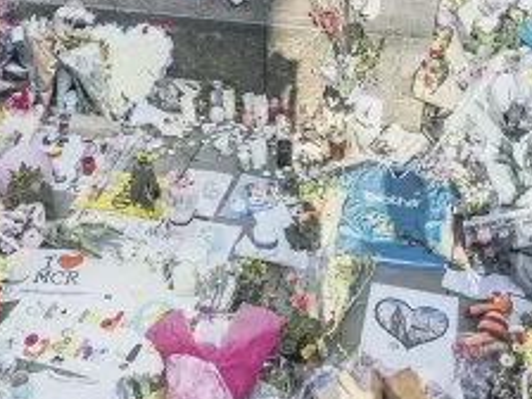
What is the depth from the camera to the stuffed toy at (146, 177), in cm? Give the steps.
Edge pixels: (141, 151), (147, 210)
Real span across the line of sight ≈ 31.7 cm
Span in pixels = √((147 − 141)² + (210 − 151)²) = 59 px
Focal length ≈ 840 px
Distance = focal length × real span ÷ span in pixels = 840 × 31.7 ÷ 59 = 451.3 cm
